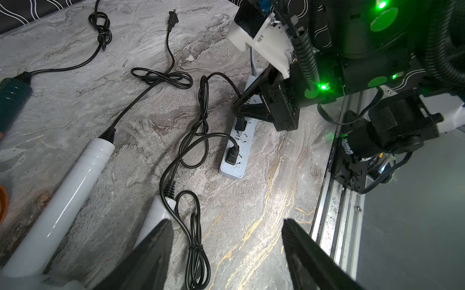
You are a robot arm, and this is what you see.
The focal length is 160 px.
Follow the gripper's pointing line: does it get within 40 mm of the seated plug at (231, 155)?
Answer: No.
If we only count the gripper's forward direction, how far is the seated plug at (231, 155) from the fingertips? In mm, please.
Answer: 179 mm.
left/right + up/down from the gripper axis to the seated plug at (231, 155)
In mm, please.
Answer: Right: 5 mm; down: 70 mm.
